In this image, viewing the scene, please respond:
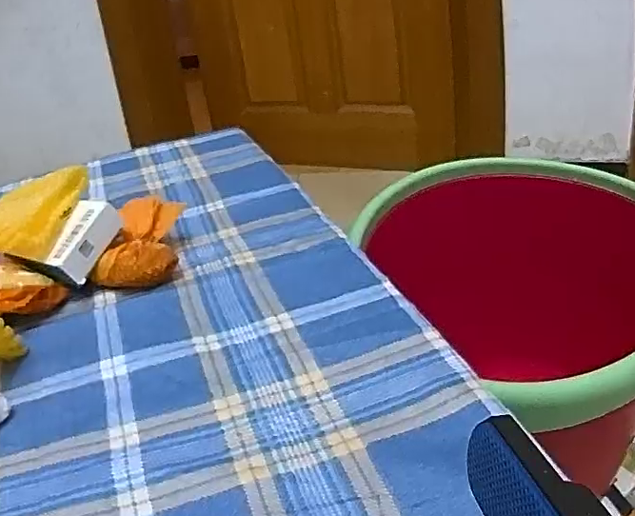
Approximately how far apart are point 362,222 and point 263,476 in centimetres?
23.1

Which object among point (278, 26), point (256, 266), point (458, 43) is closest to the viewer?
point (256, 266)

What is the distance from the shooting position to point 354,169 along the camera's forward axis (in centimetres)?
178.2

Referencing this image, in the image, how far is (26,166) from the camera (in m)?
1.61

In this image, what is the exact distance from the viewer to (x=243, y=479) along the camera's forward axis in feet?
0.70

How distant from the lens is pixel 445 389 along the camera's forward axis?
245mm

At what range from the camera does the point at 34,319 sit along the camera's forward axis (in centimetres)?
31.0

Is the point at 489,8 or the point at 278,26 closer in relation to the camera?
the point at 489,8

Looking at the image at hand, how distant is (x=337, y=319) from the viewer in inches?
11.57

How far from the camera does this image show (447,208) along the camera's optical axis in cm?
46.3

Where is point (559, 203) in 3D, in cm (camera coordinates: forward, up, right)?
(45.0, 4.3, 19.8)

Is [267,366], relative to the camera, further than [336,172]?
No

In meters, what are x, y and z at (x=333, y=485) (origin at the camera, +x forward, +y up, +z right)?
(0.208, -0.084, 0.008)

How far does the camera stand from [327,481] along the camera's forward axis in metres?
0.21

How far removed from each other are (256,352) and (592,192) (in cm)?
30.4

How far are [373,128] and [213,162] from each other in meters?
1.26

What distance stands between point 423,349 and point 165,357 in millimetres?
124

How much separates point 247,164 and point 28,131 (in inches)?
52.94

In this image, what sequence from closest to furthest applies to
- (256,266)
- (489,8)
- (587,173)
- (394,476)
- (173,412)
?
(394,476) < (173,412) < (256,266) < (587,173) < (489,8)

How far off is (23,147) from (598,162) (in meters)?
1.63

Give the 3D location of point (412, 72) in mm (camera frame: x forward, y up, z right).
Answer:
(1580, 512, 276)

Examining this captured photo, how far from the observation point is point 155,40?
146.7cm

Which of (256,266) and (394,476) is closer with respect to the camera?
(394,476)
